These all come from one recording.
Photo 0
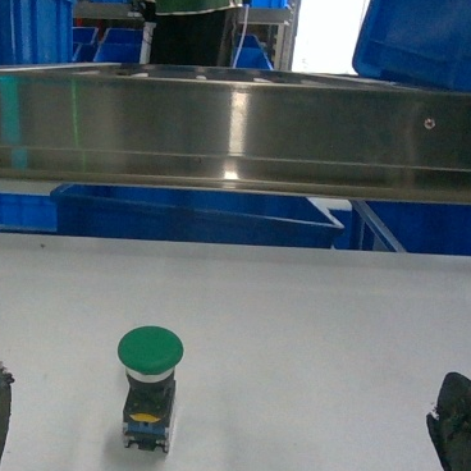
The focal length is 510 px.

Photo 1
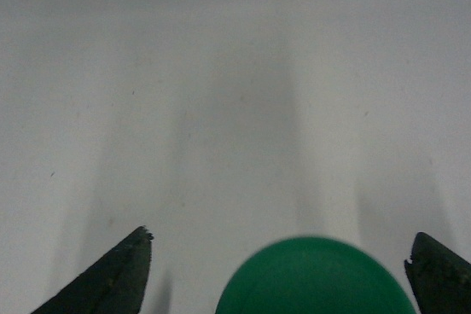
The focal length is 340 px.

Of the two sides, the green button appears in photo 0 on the left.
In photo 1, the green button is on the right.
